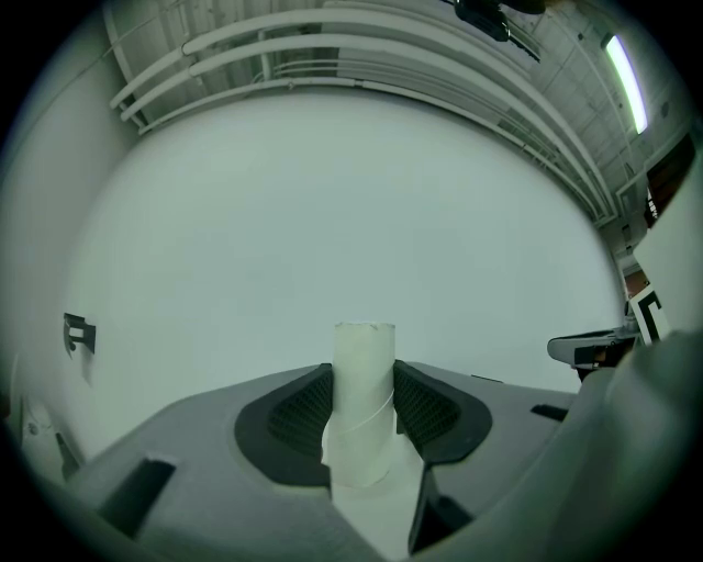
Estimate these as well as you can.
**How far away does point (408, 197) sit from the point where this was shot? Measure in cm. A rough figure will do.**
It's roughly 39 cm from the lens.

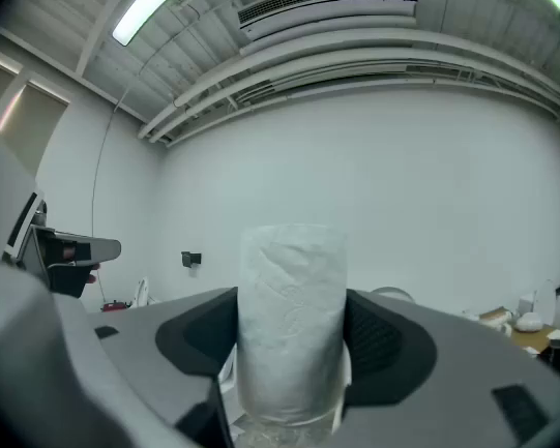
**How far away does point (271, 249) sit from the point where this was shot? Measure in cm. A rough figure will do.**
It's roughly 8 cm from the lens.

